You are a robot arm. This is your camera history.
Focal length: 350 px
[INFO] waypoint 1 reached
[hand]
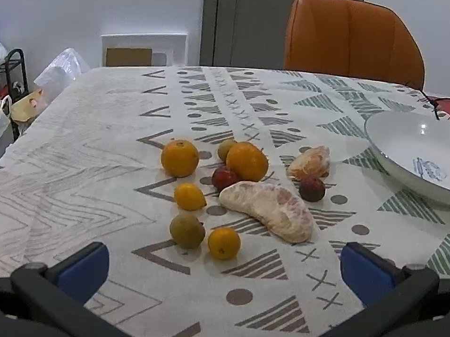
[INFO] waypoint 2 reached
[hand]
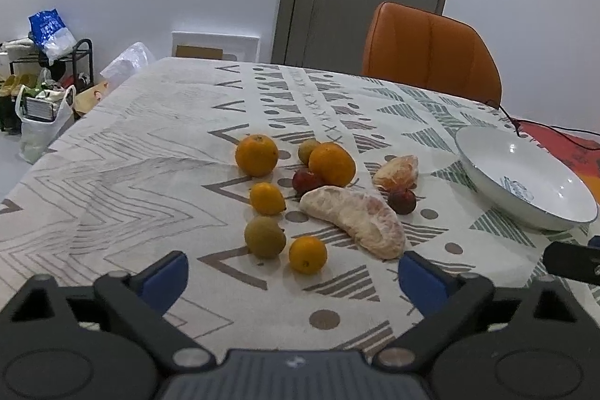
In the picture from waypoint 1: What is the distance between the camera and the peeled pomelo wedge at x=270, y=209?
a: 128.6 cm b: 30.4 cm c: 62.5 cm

b

